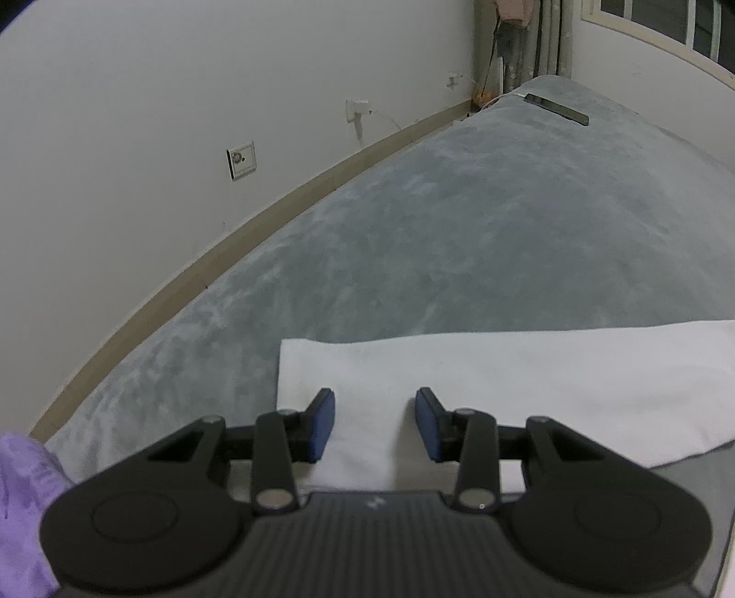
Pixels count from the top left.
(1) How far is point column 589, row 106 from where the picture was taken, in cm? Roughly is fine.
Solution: Estimated at 72 cm.
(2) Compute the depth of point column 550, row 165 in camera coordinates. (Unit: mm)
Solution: Maybe 393 mm.
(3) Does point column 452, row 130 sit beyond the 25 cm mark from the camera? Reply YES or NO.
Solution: YES
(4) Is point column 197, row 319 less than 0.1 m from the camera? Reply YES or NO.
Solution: NO
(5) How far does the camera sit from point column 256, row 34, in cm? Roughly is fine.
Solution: The camera is 65 cm from point column 256, row 34.
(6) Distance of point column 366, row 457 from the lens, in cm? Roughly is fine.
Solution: The camera is 16 cm from point column 366, row 457.
